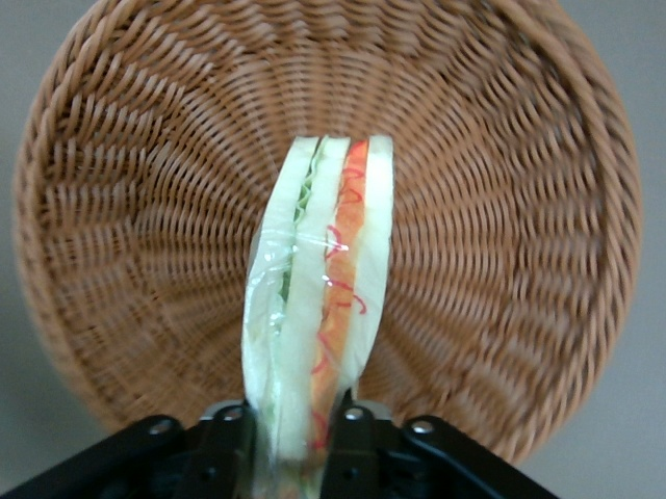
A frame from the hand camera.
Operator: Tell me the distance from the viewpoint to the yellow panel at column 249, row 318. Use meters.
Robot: No yellow panel in view, so I can't say.
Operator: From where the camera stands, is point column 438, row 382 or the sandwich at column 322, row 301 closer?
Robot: The sandwich at column 322, row 301 is closer to the camera.
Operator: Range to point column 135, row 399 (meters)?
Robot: 0.220 m from the camera.
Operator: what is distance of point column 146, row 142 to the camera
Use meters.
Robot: Looks like 0.221 m.
